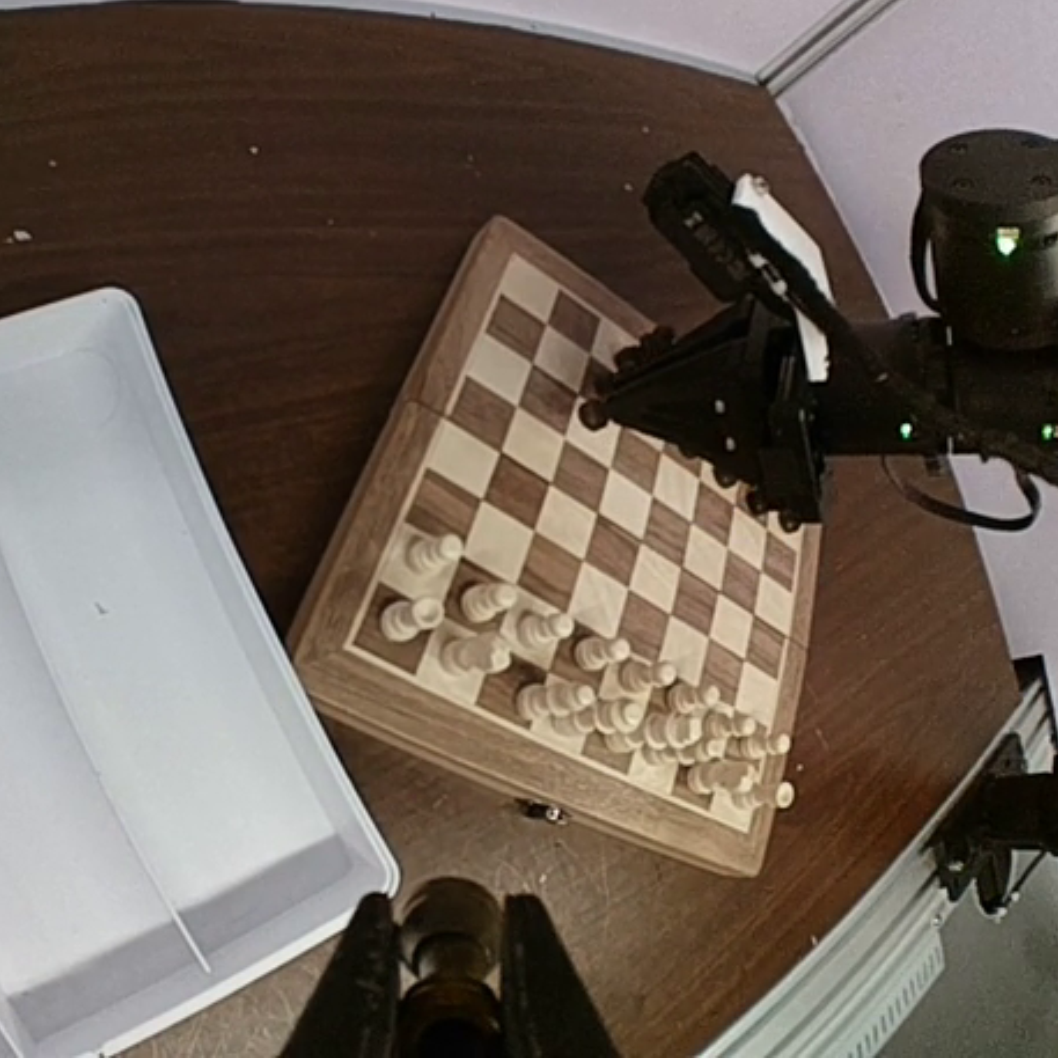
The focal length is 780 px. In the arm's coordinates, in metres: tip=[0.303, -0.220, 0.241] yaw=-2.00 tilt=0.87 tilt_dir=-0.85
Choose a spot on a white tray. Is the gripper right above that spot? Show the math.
White tray: at (17, 797)
Spot straight below the gripper: (441, 925)
Gap right in the image ≈ -0.073 m
Gap up in the image ≈ 0.005 m
Image right, in the arm's axes = (cos(yaw), sin(yaw)) = (cos(-2.00), sin(-2.00)) = (-0.416, -0.909)
Image up, in the arm's axes = (-sin(yaw), cos(yaw)) = (0.909, -0.416)
Move = gap right × image right + gap up × image up = -0.073 × (-0.416, -0.909) + 0.005 × (0.909, -0.416) = (0.035, 0.064) m
New position = tip + move = (0.303, -0.220) + (0.035, 0.064) = (0.338, -0.156) m
Length of the move = √(0.035² + 0.064²) = 0.073 m
Lined up (within 0.02 m)? 0.073 ≥ 0.02, so no
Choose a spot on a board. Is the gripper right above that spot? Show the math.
Board: at (619, 535)
Spot straight below the gripper: (441, 925)
Gap right in the image ≈ 0.197 m
Gap up in the image ≈ 0.148 m
Image right, in the arm's axes = (cos(yaw), sin(yaw)) = (cos(-2.00), sin(-2.00)) = (-0.416, -0.909)
Image up, in the arm's axes = (-sin(yaw), cos(yaw)) = (0.909, -0.416)
Move = gap right × image right + gap up × image up = 0.197 × (-0.416, -0.909) + 0.148 × (0.909, -0.416) = (0.053, -0.241) m
New position = tip + move = (0.303, -0.220) + (0.053, -0.241) = (0.356, -0.461) m
Length of the move = √(0.053² + (-0.241)²) = 0.247 m
Lined up (within 0.02 m)? 0.247 ≥ 0.02, so no
